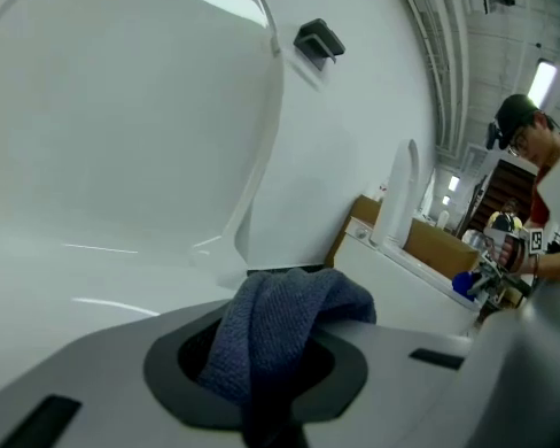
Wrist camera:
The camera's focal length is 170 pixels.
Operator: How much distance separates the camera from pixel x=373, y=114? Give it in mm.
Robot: Around 893 millimeters.
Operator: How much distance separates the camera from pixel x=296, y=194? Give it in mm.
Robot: About 759 millimeters.
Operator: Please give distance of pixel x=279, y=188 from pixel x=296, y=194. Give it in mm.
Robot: roughly 108 millimeters
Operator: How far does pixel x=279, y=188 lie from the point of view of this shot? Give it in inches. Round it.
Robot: About 27 inches.
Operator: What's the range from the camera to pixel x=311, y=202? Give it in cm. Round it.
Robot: About 85 centimeters.
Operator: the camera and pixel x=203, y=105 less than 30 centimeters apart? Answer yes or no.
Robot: Yes
